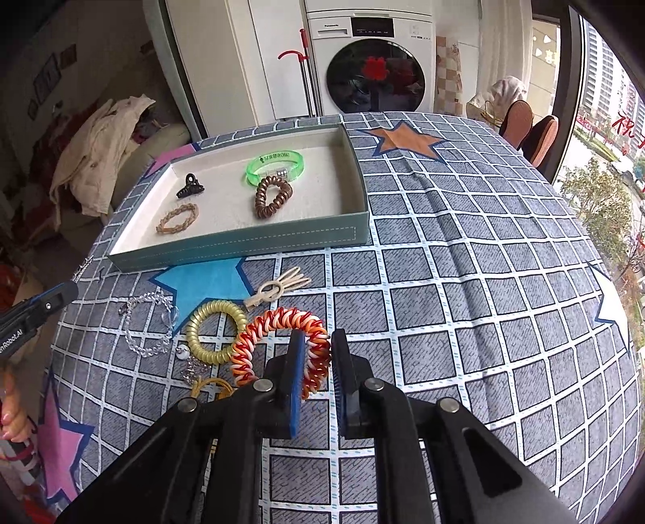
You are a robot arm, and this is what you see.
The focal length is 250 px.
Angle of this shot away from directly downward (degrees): 39
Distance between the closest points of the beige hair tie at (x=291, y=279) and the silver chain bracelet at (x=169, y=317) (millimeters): 71
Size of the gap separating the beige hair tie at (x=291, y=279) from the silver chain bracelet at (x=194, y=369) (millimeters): 53
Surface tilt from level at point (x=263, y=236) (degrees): 87
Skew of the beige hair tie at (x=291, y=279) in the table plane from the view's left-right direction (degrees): 33
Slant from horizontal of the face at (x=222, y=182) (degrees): 0
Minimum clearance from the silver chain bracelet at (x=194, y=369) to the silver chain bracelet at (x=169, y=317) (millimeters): 25
